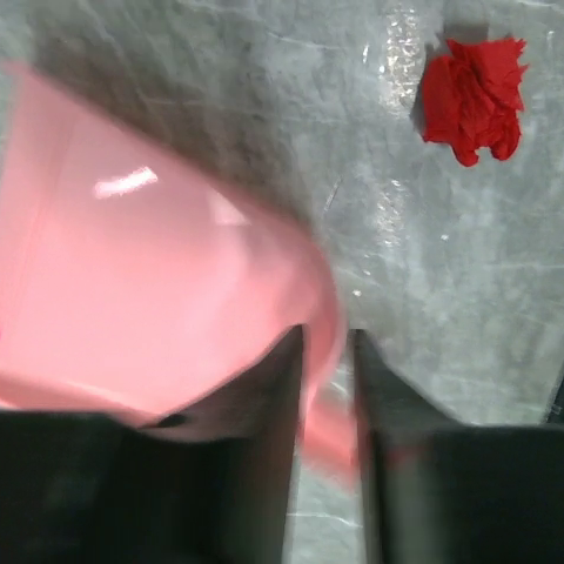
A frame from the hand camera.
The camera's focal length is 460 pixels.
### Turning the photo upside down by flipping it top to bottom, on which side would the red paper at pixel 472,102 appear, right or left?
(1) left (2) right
(2)

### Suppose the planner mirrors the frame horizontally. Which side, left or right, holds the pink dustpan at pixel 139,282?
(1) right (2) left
(1)

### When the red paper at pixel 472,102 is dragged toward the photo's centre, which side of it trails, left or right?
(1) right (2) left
(1)

